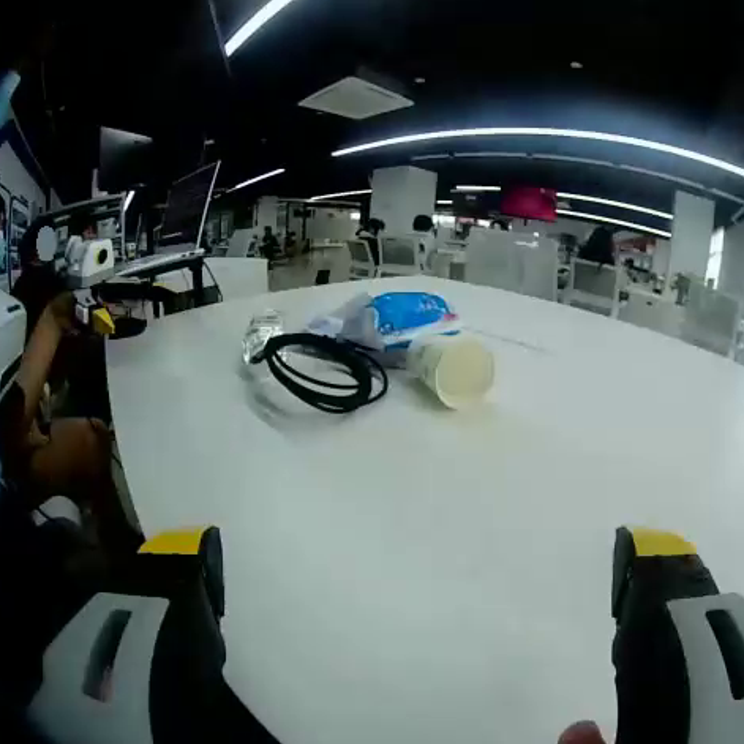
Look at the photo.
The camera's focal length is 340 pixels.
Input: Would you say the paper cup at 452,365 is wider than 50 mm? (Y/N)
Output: Y.
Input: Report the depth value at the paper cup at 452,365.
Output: From where the picture was taken, the paper cup at 452,365 is about 32.5 cm away.
